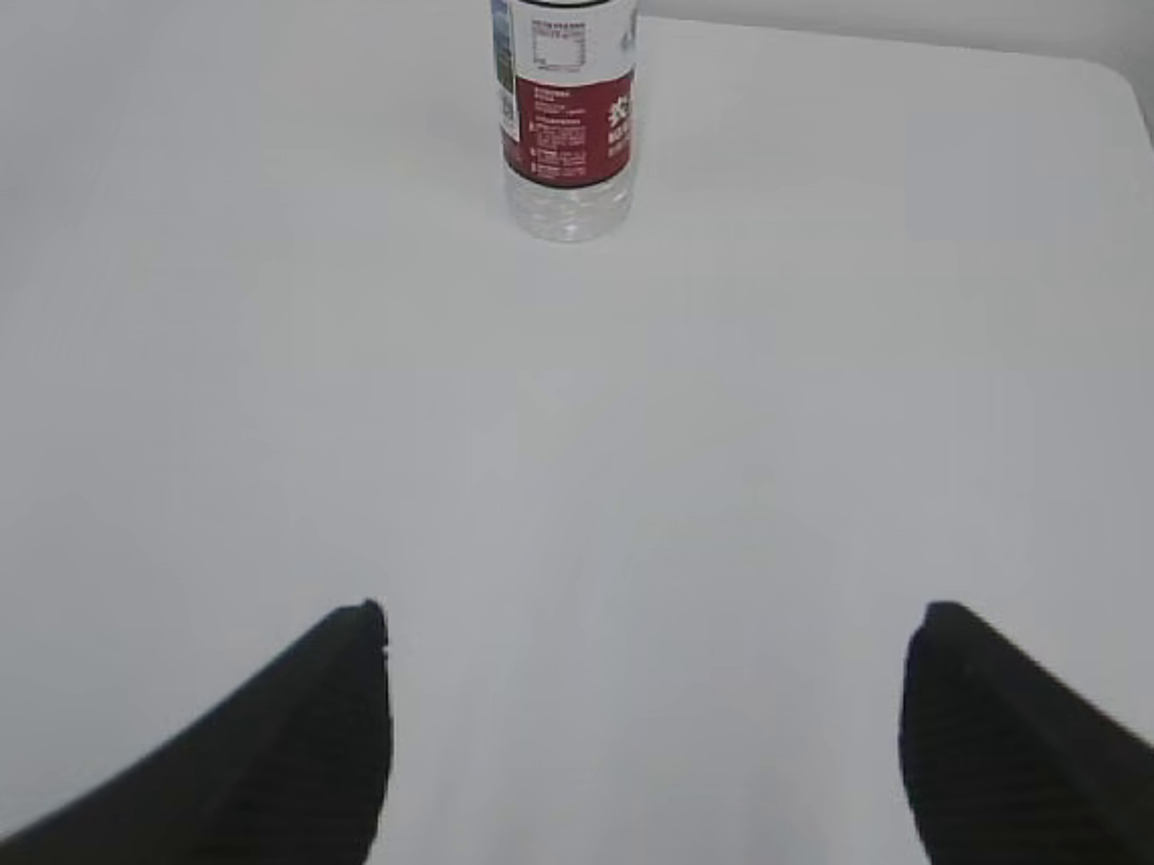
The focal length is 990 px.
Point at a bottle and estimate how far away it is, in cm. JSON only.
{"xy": [562, 33], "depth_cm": 40.8}
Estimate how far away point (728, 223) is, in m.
0.507
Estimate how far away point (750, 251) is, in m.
0.495
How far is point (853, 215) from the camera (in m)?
0.517
